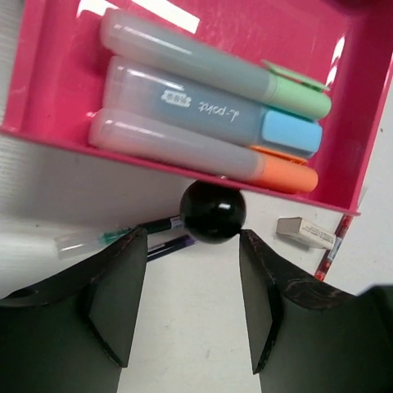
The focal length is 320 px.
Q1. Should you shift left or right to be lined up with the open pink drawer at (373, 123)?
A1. Right.

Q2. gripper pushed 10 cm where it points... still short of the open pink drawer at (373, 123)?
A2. No.

